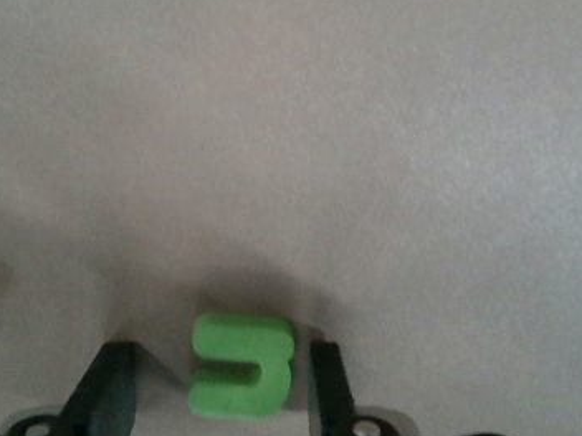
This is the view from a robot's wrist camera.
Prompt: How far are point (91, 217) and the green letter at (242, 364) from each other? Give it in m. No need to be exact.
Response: 0.05 m.

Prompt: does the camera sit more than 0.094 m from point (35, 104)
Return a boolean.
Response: True

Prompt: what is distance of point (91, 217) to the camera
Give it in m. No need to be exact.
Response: 0.15 m.

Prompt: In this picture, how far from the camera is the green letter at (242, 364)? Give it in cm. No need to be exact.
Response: 16 cm.

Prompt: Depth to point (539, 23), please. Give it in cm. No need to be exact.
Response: 15 cm.

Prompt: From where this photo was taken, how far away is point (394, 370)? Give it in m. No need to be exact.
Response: 0.17 m.

